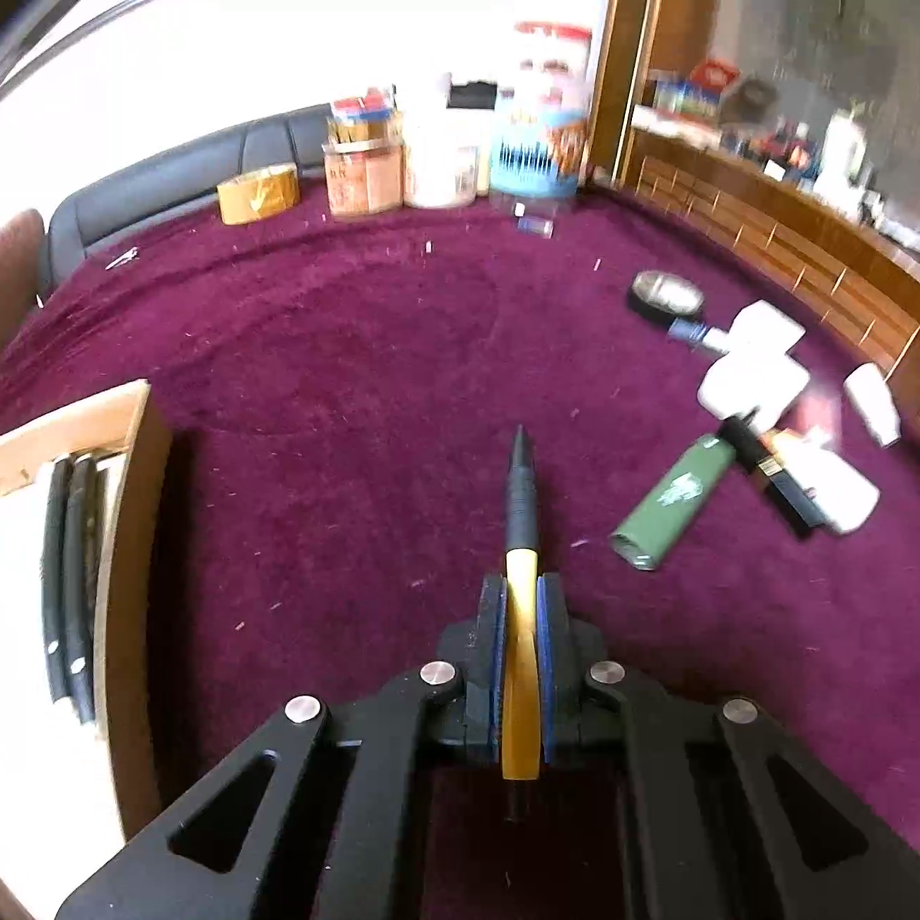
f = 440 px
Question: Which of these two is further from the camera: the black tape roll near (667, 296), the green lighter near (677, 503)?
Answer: The black tape roll.

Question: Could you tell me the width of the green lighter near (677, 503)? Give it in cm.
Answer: 2.1 centimetres.

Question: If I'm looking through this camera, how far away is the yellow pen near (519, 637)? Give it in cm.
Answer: 10.3 centimetres.

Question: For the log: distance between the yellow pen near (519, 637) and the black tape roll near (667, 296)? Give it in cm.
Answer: 27.4 centimetres.

